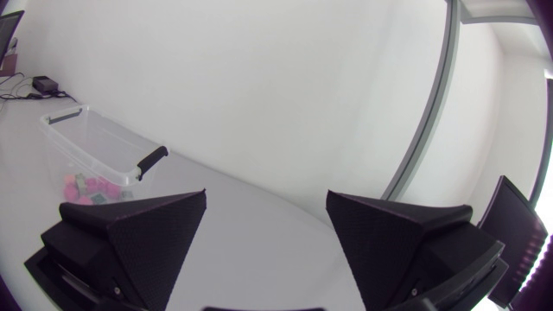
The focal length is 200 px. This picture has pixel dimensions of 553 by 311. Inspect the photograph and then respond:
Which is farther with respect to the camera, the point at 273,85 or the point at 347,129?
the point at 347,129

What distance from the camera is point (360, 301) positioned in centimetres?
35.2

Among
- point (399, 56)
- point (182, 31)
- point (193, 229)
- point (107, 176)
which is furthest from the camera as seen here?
point (399, 56)

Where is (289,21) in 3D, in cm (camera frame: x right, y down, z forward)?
(7.5, -46.2, 62.3)

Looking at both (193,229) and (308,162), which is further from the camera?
(308,162)

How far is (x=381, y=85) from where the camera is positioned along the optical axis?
27.71 inches

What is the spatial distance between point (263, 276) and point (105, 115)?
2.995 ft

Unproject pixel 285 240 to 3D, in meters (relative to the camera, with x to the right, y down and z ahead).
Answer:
(0.049, 0.278, 0.527)

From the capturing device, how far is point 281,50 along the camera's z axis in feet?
2.15

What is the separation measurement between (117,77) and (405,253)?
0.97 meters

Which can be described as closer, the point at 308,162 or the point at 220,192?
the point at 220,192

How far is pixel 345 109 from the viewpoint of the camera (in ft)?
2.38

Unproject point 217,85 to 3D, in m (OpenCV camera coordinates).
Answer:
(-0.188, -0.218, 0.680)

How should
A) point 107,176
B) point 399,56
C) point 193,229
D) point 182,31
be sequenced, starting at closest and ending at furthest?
point 193,229 < point 107,176 < point 182,31 < point 399,56

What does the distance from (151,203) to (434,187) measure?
1.35m

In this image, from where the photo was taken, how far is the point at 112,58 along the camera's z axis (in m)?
0.60

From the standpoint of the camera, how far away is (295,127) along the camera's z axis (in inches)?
29.02

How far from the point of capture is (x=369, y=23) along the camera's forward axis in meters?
0.63

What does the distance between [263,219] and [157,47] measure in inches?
29.49

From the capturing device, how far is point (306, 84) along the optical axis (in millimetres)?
694

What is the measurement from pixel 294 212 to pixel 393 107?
2.026 feet

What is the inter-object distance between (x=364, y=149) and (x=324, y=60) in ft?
1.33

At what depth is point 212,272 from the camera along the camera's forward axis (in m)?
0.33
